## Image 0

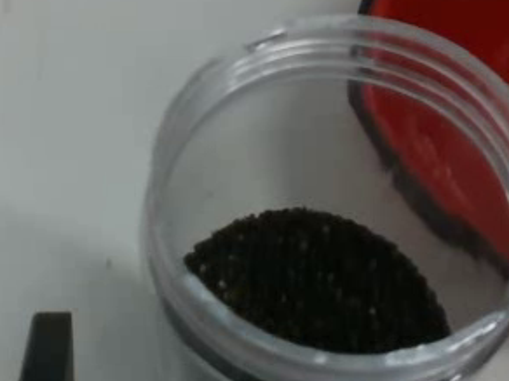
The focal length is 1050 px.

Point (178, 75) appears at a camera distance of 38.1 centimeters.
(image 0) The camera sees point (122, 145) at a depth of 36.6 centimeters.
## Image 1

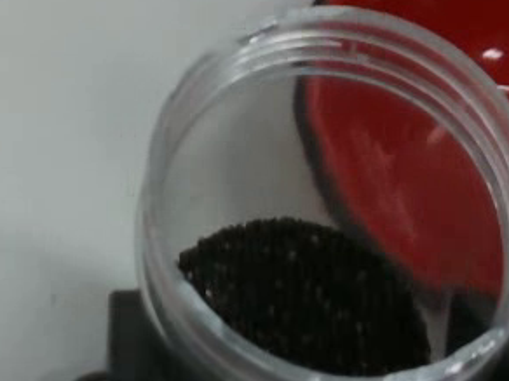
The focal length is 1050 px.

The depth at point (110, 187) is 35.3 centimeters.
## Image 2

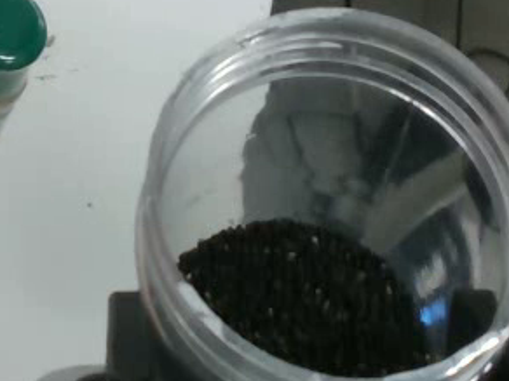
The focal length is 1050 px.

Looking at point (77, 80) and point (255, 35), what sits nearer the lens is point (255, 35).
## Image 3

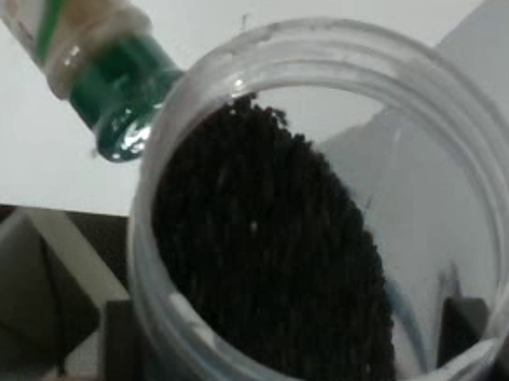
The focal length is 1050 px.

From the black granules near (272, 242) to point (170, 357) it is 3.8 centimeters.
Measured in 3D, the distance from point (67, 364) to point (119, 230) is 22.3 centimeters.
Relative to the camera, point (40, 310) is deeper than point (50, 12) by 118.1 centimeters.
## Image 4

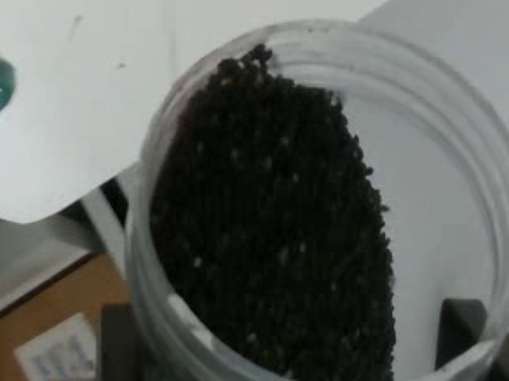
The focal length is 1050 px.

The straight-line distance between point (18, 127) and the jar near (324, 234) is 43.7 centimeters.
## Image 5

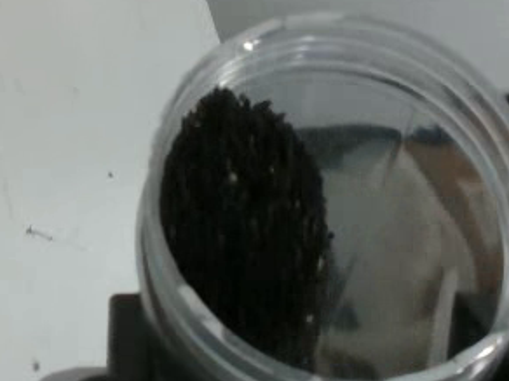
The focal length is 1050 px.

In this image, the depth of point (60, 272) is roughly 55.7 centimeters.
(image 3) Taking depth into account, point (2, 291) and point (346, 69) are 126.0 centimeters apart.
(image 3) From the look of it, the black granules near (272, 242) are 19.6 centimeters from the camera.
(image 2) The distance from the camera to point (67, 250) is 44.2 centimeters.
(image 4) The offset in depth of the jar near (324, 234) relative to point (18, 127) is -40.8 centimeters.
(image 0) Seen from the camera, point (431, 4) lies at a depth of 35.0 centimeters.
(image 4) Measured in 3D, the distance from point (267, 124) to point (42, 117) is 43.5 centimeters.
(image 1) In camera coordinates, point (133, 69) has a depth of 37.6 centimeters.
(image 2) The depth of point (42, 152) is 45.8 centimeters.
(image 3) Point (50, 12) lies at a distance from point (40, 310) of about 122.8 centimeters.
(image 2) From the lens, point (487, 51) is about 139.1 centimeters away.
